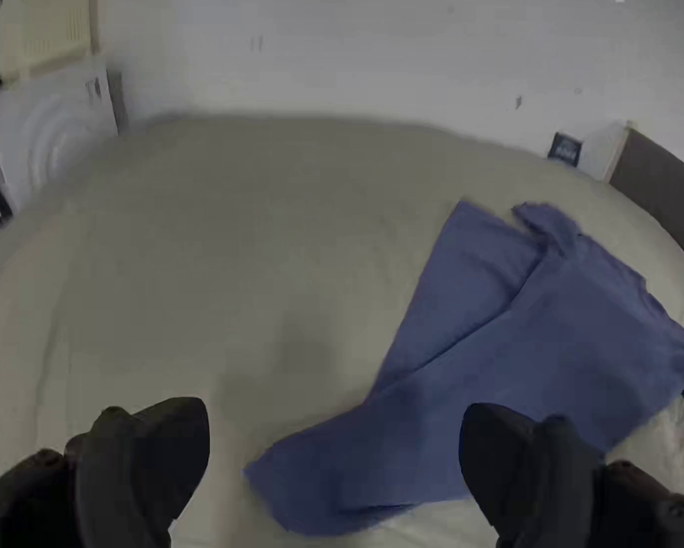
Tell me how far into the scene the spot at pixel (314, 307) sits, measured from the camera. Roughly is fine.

Approximately 10 inches.

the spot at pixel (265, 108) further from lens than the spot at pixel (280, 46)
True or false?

True.

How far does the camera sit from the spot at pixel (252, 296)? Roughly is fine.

Approximately 10 inches.

